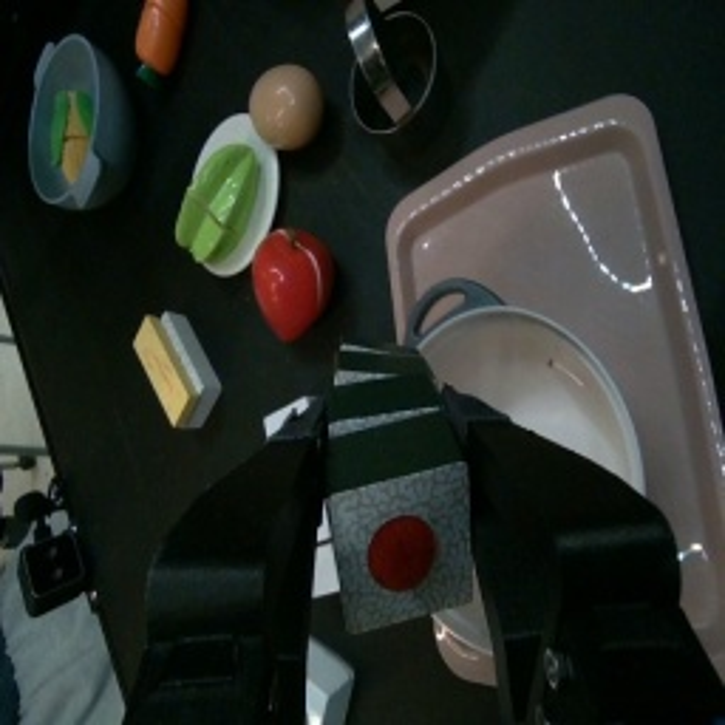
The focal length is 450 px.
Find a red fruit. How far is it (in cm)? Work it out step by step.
Location: (293, 273)
Edges: (253, 286), (332, 286)
Apparent span = 332 − 253 = 79 px
Physical span ≈ 5.3 cm
Depth = focal length × physical span / apparent span = 450 × 5.3 / 79 = 30.2 cm
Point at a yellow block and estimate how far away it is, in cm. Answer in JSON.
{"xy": [174, 392], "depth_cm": 35.7}
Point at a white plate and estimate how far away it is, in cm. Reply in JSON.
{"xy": [239, 128], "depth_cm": 37.1}
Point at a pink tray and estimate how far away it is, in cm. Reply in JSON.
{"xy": [570, 219], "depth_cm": 24.6}
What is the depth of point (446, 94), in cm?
28.0
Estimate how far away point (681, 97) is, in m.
0.224
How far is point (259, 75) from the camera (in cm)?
37.7
